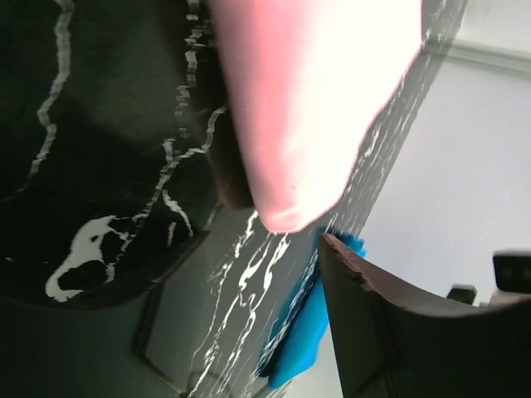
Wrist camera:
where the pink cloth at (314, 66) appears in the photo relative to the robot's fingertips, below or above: Above
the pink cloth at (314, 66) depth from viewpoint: 11.3 cm
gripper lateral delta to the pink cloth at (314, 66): Right 1.8 cm
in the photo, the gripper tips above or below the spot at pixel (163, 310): Above
